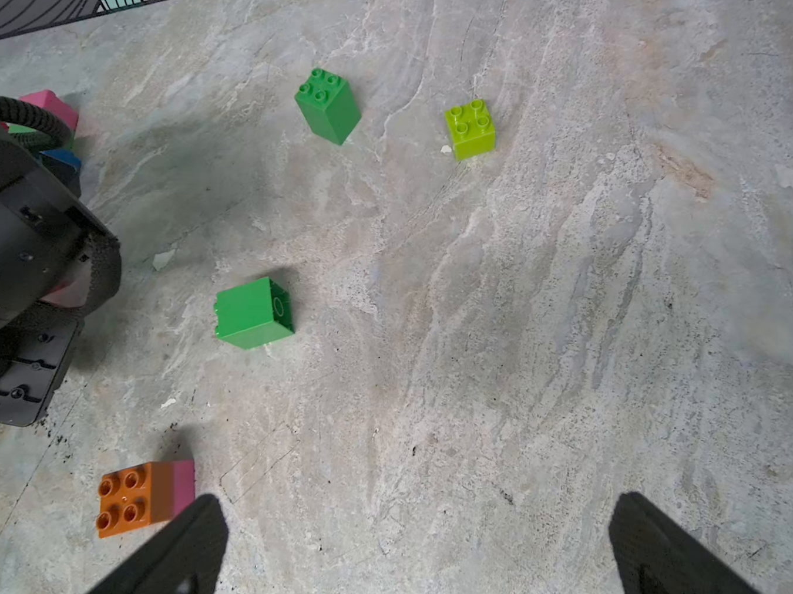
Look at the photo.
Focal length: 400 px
Prompt: hand left of the orange brick at (134, 491)?
Response: no

Prompt: which vertical way in the frame should the gripper move to line up with the green brick at (326, 100)?
Response: up

Prompt: How must the green brick at (326, 100) translate in the camera frame (left/right, up/down, forward/back) to arrive where the orange brick at (134, 491) is? (in cm)
Response: left: 9.4 centimetres, down: 24.7 centimetres, back: 8.1 centimetres

